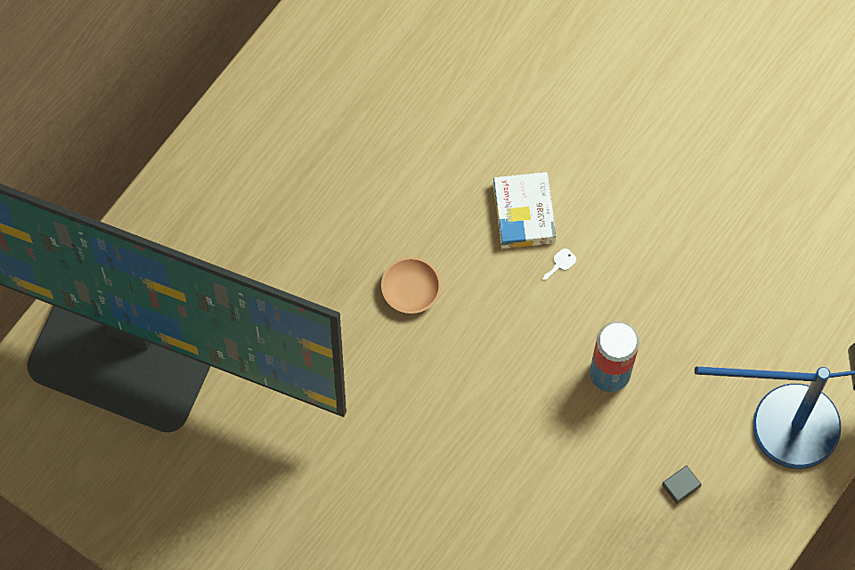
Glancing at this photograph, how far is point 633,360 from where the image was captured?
324.9 centimetres

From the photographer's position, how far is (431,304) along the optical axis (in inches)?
132.27

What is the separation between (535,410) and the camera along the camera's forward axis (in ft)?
10.936

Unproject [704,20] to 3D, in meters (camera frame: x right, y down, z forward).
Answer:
(0.375, -0.357, 3.521)

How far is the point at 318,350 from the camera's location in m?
3.017

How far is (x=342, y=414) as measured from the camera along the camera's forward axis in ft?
10.590

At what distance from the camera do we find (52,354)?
10.962 feet

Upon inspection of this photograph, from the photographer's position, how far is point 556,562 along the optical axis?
3.266 m

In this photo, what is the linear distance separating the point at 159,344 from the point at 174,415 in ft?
0.365

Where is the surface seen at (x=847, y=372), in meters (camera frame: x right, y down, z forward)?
(0.504, 0.105, 3.121)

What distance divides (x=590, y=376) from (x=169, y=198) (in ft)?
1.976

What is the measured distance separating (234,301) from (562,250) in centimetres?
59.2

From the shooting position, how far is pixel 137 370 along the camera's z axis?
10.942ft

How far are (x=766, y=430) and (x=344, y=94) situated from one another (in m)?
0.718

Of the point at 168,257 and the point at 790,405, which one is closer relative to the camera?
the point at 168,257

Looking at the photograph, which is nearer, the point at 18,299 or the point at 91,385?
the point at 91,385
